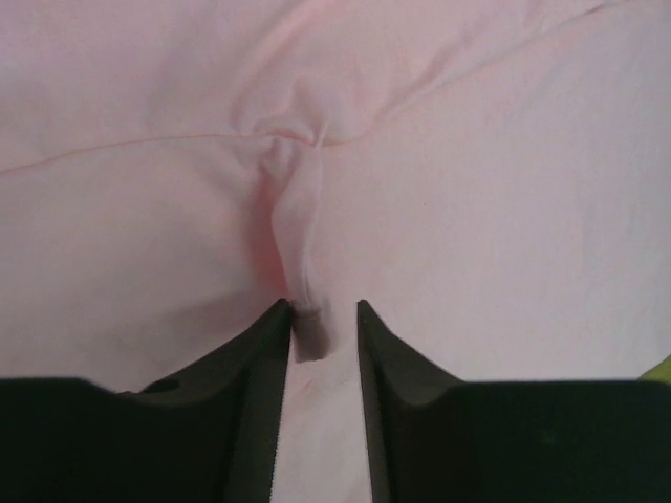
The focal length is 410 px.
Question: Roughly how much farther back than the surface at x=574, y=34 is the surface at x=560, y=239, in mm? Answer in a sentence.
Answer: Depth-wise, the surface at x=560, y=239 exceeds the surface at x=574, y=34 by 33 mm.

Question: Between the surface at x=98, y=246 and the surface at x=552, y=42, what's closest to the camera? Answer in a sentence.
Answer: In this photo, of the surface at x=98, y=246 and the surface at x=552, y=42, the one closer to the camera is the surface at x=98, y=246.

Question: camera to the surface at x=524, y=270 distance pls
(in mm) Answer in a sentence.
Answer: The scene depth at the surface at x=524, y=270 is 237 mm.

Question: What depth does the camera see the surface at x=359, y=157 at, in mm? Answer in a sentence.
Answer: The z-distance from the camera to the surface at x=359, y=157 is 177 mm.

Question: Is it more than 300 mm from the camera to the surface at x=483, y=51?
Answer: No

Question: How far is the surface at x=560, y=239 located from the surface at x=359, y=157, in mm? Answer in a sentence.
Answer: The segment joining the surface at x=560, y=239 and the surface at x=359, y=157 has a length of 144 mm.

